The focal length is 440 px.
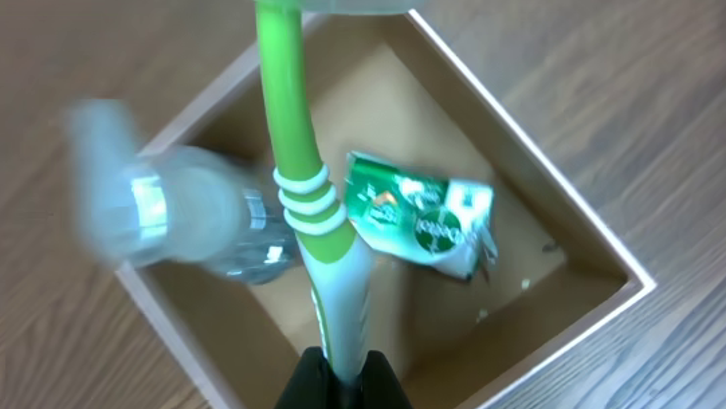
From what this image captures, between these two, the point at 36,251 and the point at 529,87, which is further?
the point at 36,251

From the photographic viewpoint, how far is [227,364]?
0.222m

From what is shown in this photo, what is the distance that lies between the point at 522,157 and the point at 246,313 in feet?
0.631

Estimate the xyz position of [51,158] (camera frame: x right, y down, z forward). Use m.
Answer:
(-0.248, -0.036, 0.338)

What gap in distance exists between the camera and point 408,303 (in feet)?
0.949

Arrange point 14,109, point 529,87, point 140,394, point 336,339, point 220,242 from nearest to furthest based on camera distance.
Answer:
point 336,339, point 220,242, point 529,87, point 140,394, point 14,109

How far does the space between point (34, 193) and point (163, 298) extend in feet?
0.703

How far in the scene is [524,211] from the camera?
27.8cm

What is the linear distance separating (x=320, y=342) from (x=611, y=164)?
221mm

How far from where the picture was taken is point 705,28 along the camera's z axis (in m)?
0.265

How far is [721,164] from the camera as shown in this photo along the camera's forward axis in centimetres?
26.2

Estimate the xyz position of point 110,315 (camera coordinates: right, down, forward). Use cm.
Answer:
(-19.5, 8.6, 32.7)

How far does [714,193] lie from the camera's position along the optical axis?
0.263 metres

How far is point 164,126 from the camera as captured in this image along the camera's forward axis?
0.321m

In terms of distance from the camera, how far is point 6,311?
343 millimetres

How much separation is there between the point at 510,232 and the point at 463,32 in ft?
0.437

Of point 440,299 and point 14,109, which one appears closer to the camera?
point 440,299

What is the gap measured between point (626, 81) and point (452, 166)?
11.6 cm

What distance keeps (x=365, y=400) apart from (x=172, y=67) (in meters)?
0.319

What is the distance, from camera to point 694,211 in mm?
264

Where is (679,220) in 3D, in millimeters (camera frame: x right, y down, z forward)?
(191, 10, 265)

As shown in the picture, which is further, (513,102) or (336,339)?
(513,102)

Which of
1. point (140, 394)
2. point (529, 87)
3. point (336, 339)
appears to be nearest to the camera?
point (336, 339)
